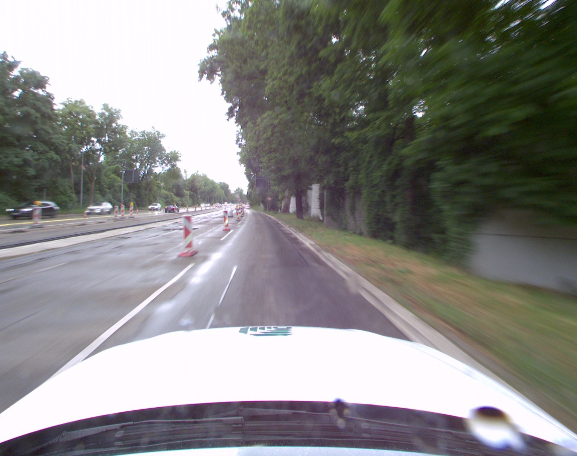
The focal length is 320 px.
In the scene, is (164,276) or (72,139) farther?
(72,139)

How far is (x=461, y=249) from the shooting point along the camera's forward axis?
7641 mm

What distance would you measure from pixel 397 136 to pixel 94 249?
57.0 feet

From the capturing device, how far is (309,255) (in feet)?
31.9

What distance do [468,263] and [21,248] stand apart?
13.9 m

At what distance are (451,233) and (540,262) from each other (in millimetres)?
1699

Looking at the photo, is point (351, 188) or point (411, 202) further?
point (351, 188)

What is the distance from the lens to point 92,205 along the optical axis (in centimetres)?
4145

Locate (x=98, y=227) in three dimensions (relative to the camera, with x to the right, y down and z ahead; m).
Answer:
(-12.00, -0.04, 19.49)

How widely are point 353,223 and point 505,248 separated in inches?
526

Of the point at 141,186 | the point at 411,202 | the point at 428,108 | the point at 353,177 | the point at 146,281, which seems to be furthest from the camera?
the point at 141,186

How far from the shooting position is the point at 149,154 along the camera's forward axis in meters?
65.0

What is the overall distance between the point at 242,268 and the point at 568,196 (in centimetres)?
623

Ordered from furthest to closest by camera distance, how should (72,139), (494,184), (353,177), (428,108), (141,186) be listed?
(141,186)
(72,139)
(353,177)
(494,184)
(428,108)

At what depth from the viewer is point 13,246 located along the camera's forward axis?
11.1 metres

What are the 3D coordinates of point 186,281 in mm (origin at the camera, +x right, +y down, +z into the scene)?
(-2089, 1043, 6484)

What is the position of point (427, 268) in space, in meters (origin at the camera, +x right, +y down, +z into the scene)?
(3.12, 0.88, 7.77)

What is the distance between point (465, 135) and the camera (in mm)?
7306

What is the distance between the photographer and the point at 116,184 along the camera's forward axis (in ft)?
183

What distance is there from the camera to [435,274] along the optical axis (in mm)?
6632

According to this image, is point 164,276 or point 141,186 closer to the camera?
point 164,276

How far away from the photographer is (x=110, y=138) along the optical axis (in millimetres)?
45724

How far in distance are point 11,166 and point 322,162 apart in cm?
2990
